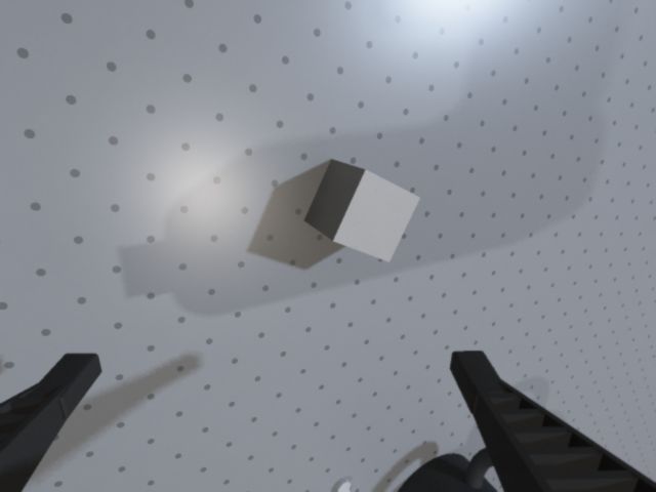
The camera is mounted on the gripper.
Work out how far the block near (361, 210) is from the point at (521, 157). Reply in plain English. Just about 11 cm.
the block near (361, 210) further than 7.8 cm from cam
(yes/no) yes
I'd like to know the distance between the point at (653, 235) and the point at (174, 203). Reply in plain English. It comes to 31 cm.
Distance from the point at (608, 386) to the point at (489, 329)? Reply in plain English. The distance is about 17 cm.
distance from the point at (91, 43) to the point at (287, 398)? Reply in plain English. Around 16 cm, point to point.
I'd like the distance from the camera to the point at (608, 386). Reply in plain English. Depth: 33 cm.
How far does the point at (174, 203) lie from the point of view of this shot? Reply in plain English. The camera is 14 cm from the point at (174, 203).
